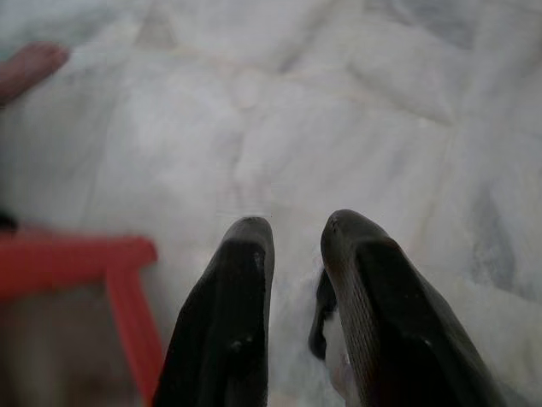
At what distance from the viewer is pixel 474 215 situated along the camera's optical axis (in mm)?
666

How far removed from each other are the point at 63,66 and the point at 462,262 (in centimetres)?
94.2

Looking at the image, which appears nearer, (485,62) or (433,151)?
(433,151)

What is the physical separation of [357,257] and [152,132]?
70.3 cm

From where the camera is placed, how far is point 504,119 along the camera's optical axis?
0.75m

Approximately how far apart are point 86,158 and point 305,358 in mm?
594

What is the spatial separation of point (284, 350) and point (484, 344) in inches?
14.20

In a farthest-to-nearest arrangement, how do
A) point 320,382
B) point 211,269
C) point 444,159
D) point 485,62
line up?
1. point 485,62
2. point 444,159
3. point 320,382
4. point 211,269

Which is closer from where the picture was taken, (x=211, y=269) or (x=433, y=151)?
(x=211, y=269)

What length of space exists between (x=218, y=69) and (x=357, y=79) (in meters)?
0.29

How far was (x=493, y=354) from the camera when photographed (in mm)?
617

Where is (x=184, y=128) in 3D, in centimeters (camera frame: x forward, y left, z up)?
(70.4, 17.5, 15.1)

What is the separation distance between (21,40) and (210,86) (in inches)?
19.20

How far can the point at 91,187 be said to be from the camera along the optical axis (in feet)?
2.35

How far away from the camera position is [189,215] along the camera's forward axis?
668 mm

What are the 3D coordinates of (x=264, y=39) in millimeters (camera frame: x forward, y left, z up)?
(754, 14, 356)

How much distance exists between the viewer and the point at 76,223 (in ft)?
2.33

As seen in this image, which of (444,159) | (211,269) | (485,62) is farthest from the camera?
(485,62)

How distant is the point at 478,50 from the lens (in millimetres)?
806

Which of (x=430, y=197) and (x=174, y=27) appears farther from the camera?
(x=174, y=27)

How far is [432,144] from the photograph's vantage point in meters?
0.70

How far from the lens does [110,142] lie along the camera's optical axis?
723mm

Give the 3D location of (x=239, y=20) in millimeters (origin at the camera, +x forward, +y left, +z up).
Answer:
(769, 69, 405)
